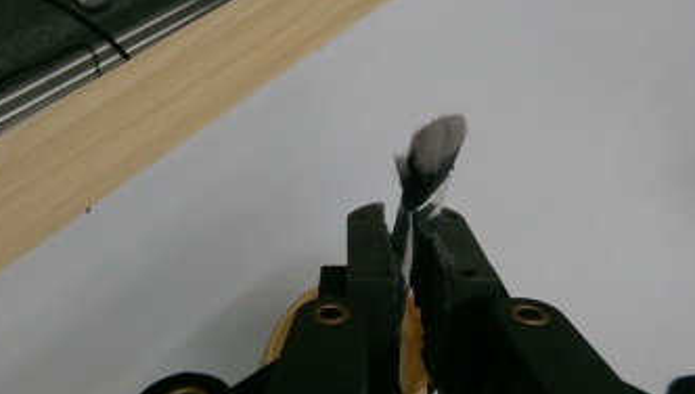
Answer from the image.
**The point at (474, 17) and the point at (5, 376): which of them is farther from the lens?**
The point at (474, 17)

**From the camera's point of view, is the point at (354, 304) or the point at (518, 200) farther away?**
The point at (518, 200)

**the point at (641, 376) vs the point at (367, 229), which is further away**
The point at (641, 376)

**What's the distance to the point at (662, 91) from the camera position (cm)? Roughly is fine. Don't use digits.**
Thirty-eight centimetres

